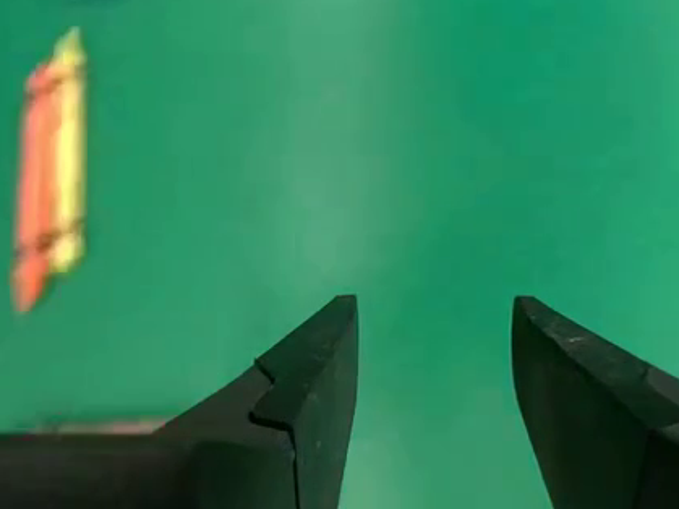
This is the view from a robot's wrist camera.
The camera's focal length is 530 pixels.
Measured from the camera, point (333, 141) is 20.9 centimetres away.
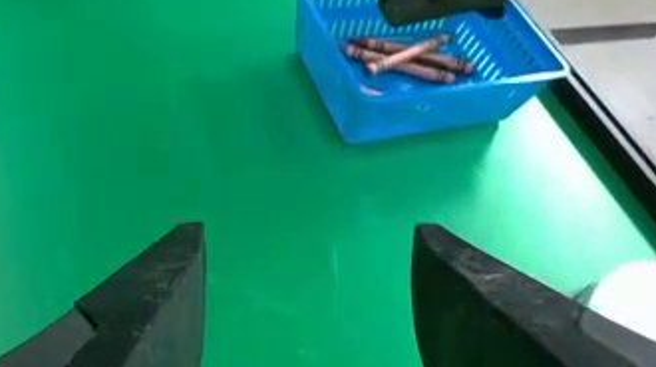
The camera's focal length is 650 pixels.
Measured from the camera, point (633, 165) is 44.8 centimetres away.
